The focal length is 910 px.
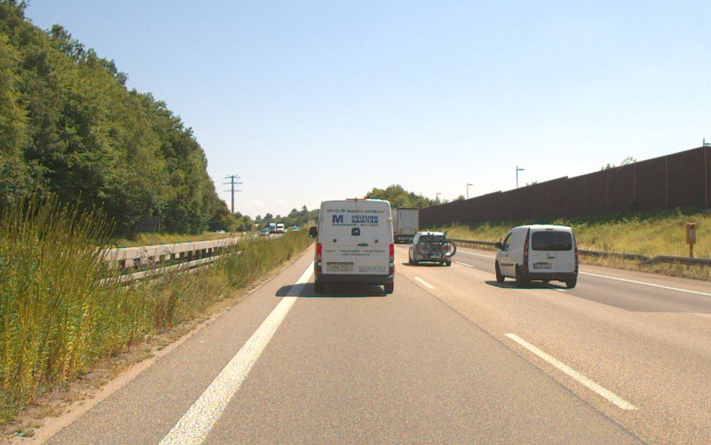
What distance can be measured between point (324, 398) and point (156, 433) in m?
1.98

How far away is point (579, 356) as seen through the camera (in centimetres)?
1174

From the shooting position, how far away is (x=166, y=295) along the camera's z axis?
15.3m

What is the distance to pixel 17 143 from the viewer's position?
2479 inches

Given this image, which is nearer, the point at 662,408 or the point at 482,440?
the point at 482,440

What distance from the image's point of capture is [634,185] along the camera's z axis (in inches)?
2567

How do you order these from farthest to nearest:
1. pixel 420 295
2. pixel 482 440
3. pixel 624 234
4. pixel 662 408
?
1. pixel 624 234
2. pixel 420 295
3. pixel 662 408
4. pixel 482 440

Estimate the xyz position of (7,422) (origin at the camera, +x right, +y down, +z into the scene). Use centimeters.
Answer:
(-276, 151, 728)

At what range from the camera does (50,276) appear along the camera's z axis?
927cm

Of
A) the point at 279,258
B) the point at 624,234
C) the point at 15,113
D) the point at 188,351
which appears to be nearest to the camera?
the point at 188,351

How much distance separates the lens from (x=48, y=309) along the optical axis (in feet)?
29.7

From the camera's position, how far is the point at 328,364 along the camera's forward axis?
1072 cm

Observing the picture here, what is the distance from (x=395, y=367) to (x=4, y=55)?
58.9 meters

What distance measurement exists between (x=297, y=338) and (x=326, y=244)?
7972 mm

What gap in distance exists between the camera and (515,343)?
42.4 feet

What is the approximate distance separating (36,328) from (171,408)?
4.97 ft

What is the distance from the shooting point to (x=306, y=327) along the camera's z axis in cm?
1475

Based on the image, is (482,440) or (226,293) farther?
(226,293)

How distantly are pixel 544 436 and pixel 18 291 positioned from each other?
17.4 feet

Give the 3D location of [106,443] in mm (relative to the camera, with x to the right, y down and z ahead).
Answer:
(-1806, 1531, 6646)

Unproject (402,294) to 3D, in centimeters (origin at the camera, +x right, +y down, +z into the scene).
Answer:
(117, 172, 2289)

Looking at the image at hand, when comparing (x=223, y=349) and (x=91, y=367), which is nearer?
(x=91, y=367)

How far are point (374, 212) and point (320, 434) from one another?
47.2ft
